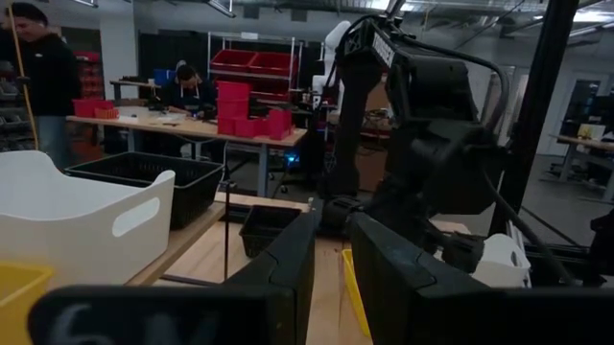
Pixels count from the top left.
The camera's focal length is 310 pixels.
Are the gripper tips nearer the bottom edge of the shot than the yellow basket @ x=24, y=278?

No

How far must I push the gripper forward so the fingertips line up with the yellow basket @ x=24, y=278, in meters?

About 0.062 meters

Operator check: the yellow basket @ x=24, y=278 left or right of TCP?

Left

